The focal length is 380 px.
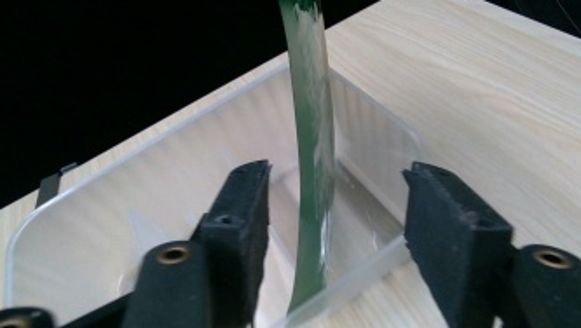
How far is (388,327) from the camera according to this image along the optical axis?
233mm

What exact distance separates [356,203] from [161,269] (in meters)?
0.243

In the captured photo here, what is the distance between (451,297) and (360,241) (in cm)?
20.3

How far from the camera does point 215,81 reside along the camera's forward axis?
930 mm

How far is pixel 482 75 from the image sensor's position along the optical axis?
0.346 metres

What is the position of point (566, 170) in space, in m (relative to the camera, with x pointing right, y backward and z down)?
(0.199, -0.266, 0.004)

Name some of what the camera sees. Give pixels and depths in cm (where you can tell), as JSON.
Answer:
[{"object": "bin", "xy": [107, 189], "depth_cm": 26.4}, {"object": "bag", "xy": [311, 110]}]

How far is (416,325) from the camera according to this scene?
0.229 metres

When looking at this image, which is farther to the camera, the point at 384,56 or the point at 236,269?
the point at 384,56

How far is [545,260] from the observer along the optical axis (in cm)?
6.5

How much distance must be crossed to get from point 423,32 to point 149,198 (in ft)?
1.080

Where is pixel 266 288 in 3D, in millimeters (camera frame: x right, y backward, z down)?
(-17, -274, 90)

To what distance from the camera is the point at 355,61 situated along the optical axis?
0.411 m

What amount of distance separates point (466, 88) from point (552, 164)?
0.105m

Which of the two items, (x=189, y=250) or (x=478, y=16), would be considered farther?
(x=478, y=16)

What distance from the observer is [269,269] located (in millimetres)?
283

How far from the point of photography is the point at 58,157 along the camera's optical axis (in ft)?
2.916

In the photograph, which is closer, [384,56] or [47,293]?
[47,293]
